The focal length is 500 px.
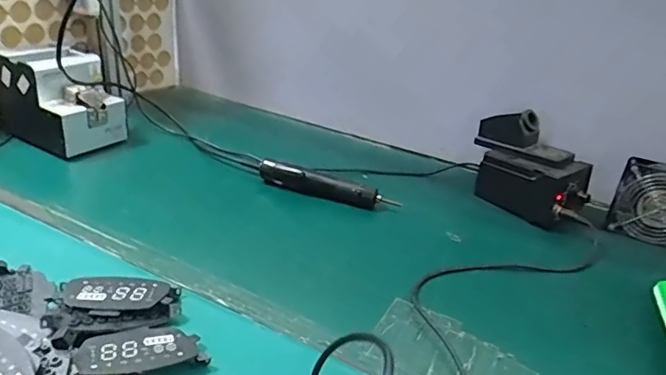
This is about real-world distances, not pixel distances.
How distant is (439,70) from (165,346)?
1.081m

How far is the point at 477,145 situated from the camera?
0.888 meters

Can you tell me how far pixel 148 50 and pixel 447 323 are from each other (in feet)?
3.066

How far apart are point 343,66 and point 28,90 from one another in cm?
86.2

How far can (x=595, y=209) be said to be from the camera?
84.9 cm

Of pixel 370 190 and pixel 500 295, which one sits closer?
pixel 500 295

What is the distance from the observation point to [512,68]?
1238 mm

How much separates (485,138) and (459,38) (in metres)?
0.414

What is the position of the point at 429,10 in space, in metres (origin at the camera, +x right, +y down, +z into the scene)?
(0.208, -0.381, 1.082)

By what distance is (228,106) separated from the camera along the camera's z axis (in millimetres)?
1166

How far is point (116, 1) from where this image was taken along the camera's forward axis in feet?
3.359

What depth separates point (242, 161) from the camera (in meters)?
0.893

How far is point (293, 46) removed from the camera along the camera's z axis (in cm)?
145.5

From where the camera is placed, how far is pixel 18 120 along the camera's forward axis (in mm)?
885

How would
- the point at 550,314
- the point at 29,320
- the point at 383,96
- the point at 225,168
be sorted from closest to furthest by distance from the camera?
the point at 29,320 < the point at 550,314 < the point at 225,168 < the point at 383,96

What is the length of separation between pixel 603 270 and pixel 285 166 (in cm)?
49.2

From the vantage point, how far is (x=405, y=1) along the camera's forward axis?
1.087 meters

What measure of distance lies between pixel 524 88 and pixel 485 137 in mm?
505

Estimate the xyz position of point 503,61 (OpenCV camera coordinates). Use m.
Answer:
(0.397, -0.294, 1.173)

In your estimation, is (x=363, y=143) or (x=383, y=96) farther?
(x=383, y=96)

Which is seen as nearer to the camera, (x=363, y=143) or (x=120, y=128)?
(x=120, y=128)

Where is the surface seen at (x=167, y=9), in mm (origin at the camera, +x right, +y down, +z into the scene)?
(-384, -413, 1171)

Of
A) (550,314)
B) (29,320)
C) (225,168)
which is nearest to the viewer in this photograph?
(29,320)
